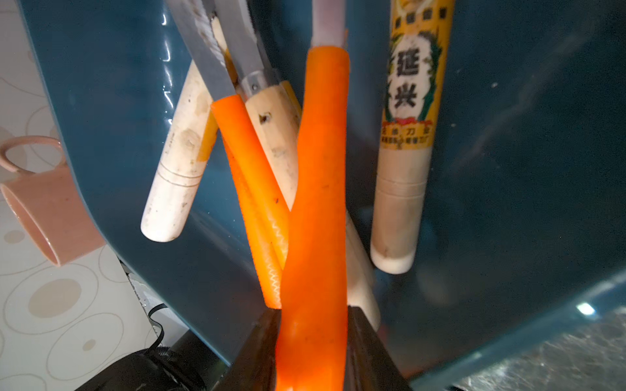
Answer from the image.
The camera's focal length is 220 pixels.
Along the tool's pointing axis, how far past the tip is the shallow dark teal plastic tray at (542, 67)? 0.032 metres
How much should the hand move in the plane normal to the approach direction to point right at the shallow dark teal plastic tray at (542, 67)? right 0.086 metres, up 0.091 metres
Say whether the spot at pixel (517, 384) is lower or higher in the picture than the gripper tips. lower
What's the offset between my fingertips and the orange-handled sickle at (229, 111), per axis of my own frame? left 0.041 metres, up 0.074 metres, forward 0.047 metres
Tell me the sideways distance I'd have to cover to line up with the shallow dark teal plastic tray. right 0.086 metres
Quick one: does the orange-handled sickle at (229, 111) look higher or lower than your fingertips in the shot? higher
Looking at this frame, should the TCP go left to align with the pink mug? yep
